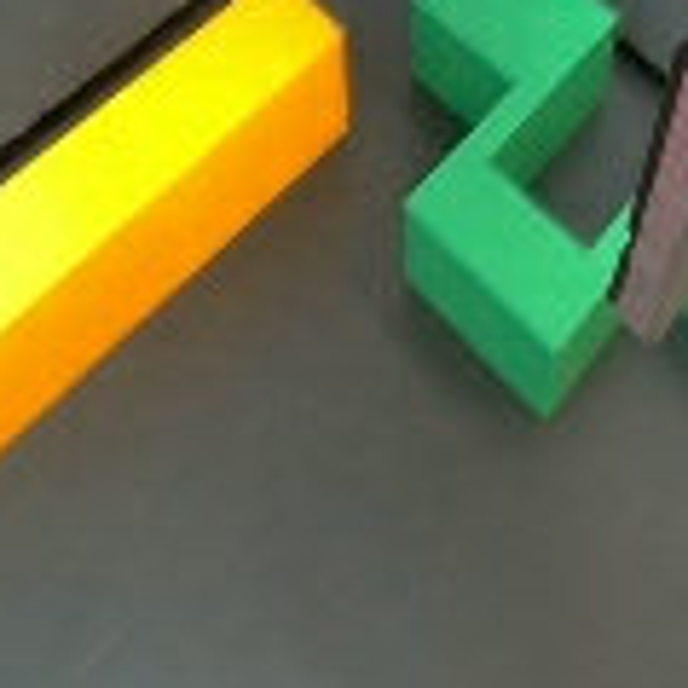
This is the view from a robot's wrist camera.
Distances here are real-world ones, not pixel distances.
Length of the straight line joining point 286,638 and point 604,170? Answer in a sentence.
Answer:
The distance is about 0.166 meters.
How far does point 604,170 lie from the point of view of this shot? Tell me briefly.
Answer:
About 0.319 meters from the camera.
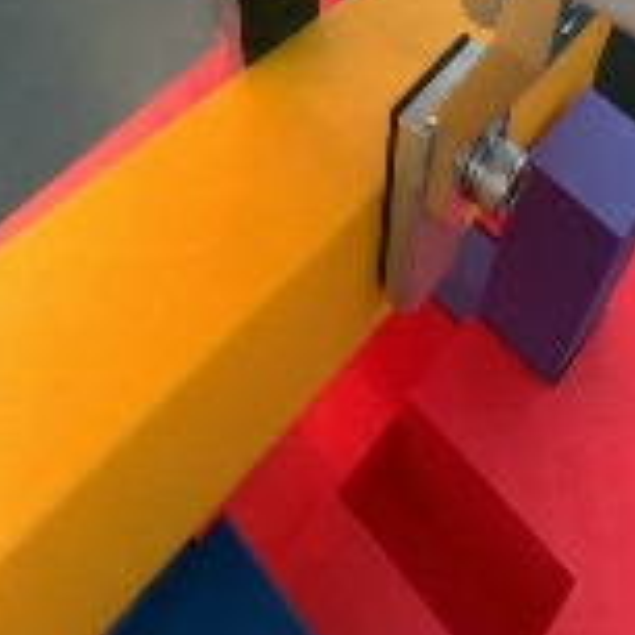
Length of the straight line joining point 118,608 and point 450,504? Answer in a sentence.
Answer:
The distance is about 0.131 meters.
How far does point 450,504 lie from the point of view of this shot? Tell me briefly.
Answer:
About 0.213 meters from the camera.
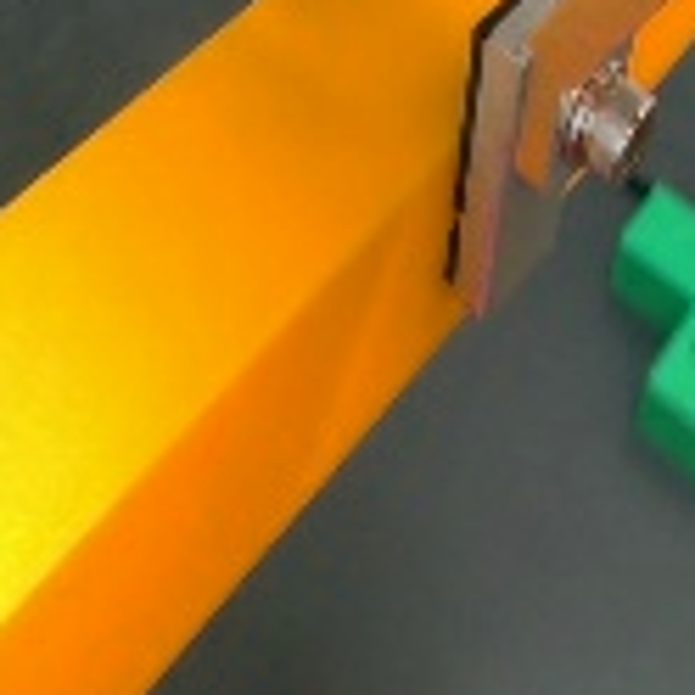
Length of the straight line joining point 322,204 and point 165,271? Answer in a sentence.
Answer:
The distance is about 0.024 meters.
How far does point 165,271 lie from the point of view of this shot? Tell me briefly.
Answer:
About 0.124 meters from the camera.
